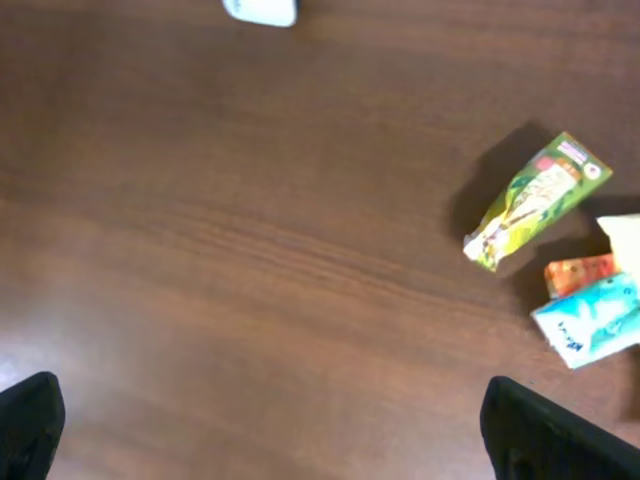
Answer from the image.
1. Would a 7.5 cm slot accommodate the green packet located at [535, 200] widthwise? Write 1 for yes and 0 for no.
1
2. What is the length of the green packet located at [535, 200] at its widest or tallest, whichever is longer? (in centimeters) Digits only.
14.4
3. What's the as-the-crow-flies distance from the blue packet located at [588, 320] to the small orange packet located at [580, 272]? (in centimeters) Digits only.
5.1
